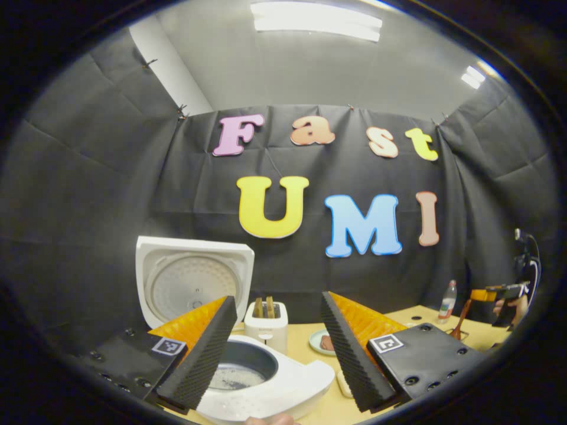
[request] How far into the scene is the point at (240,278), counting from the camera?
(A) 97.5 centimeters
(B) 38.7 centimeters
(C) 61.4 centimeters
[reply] (B)
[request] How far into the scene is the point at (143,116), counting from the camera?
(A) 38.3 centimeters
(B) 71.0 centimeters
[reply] (B)
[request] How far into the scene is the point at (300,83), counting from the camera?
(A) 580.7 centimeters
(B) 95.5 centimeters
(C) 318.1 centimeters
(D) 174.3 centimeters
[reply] (D)
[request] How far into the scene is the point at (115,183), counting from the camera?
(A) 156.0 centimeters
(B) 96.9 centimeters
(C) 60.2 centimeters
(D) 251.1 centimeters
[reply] (C)
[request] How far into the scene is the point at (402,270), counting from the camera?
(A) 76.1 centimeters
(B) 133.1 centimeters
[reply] (A)
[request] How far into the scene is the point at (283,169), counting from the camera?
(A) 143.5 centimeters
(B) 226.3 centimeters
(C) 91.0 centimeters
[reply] (C)
